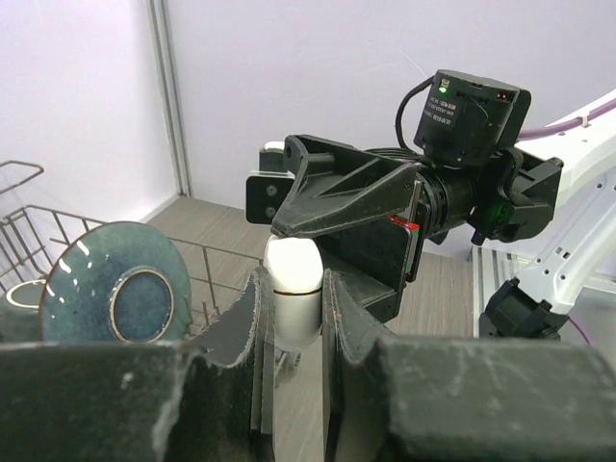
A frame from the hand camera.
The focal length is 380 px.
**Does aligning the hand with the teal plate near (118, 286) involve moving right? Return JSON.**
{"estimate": false}

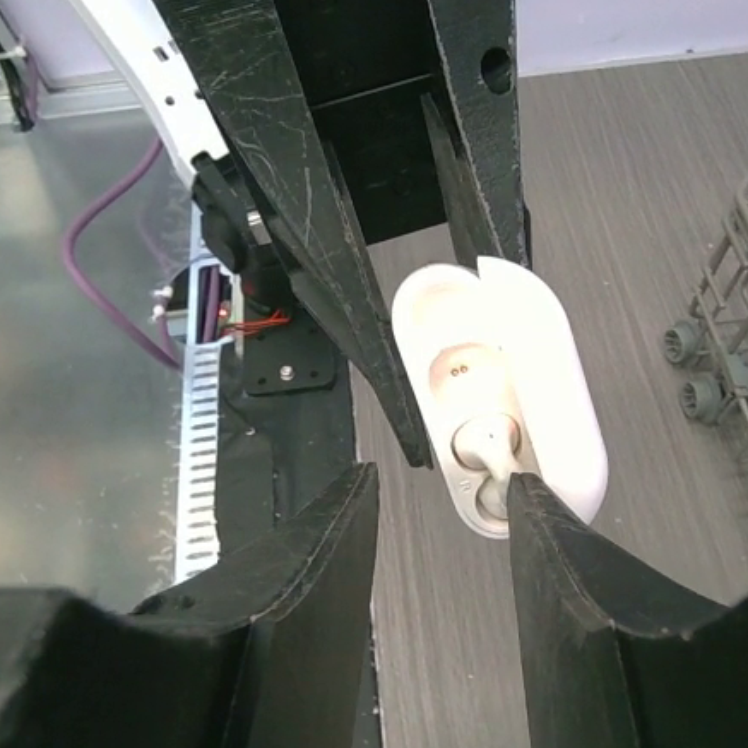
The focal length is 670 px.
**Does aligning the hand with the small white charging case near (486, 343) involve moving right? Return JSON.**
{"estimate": true}

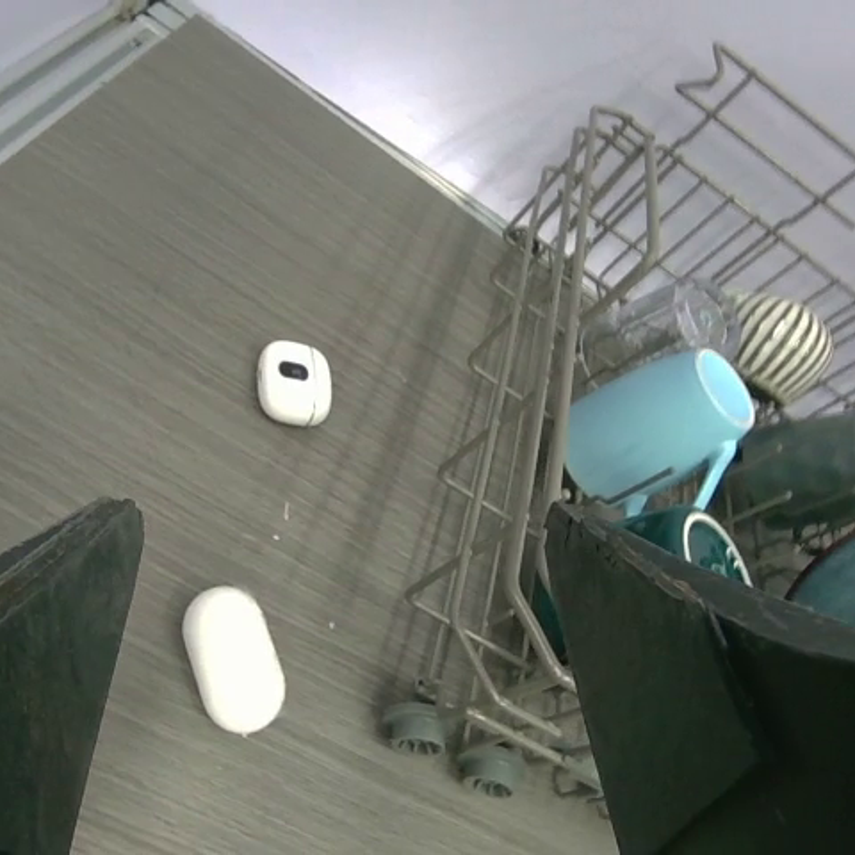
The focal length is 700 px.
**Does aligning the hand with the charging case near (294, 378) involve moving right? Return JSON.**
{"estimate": false}

